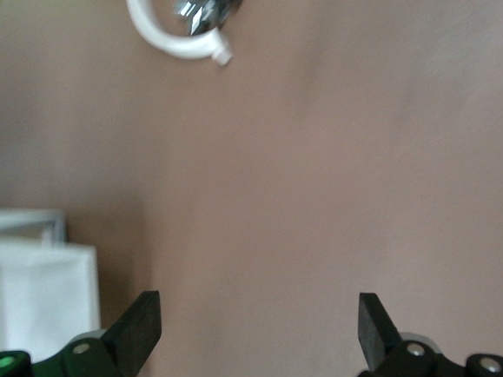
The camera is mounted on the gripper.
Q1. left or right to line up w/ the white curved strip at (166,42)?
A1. left

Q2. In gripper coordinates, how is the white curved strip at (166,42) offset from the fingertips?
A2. left by 11.9 cm, then up by 20.2 cm, then forward by 23.1 cm

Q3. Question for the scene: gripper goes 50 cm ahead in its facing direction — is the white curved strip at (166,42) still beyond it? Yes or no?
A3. no

